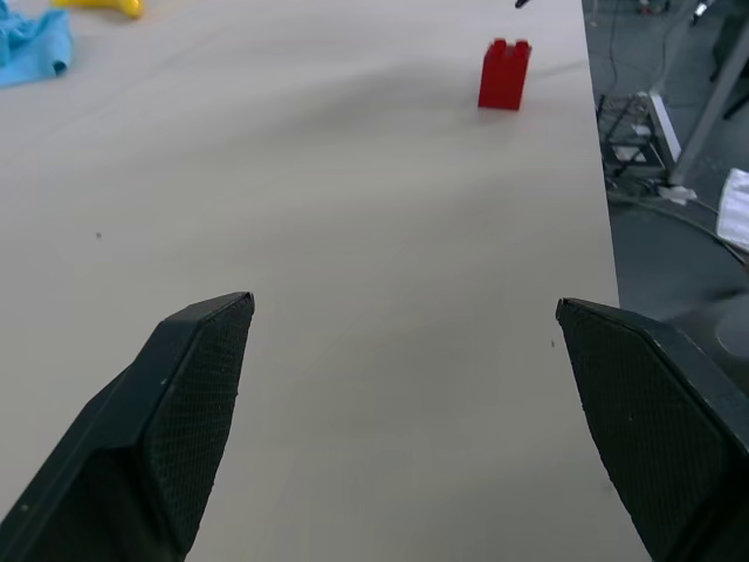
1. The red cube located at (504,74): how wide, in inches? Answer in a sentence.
From the image, the width of the red cube located at (504,74) is estimated at 1.2 inches.
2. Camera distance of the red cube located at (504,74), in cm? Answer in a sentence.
The distance between the lens and the red cube located at (504,74) is 32.6 centimeters.
